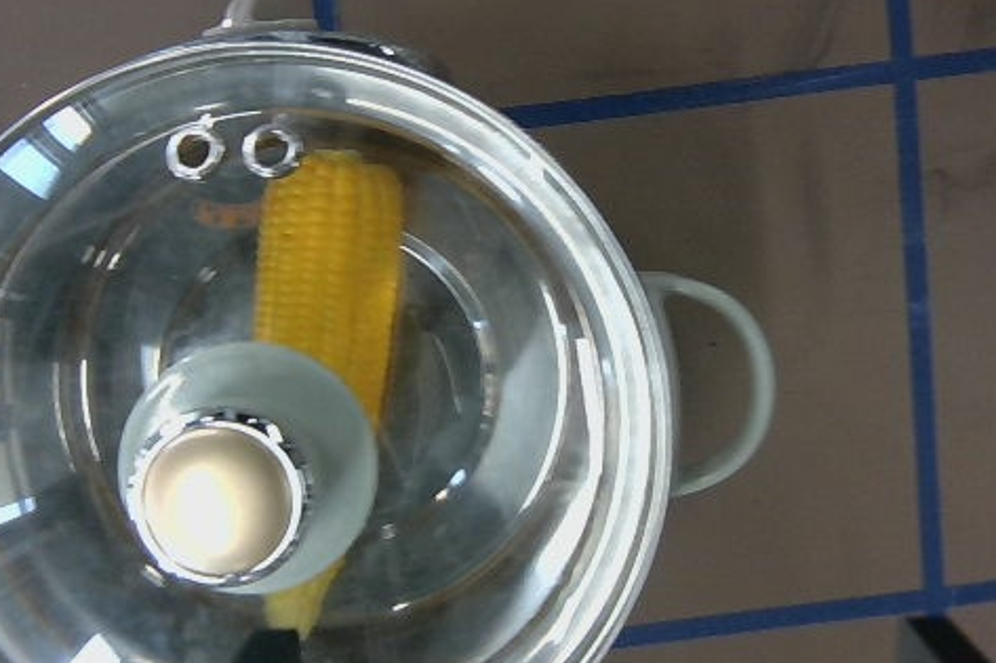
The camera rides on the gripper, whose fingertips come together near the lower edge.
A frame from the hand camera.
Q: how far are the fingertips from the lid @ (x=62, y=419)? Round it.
Around 24 cm.
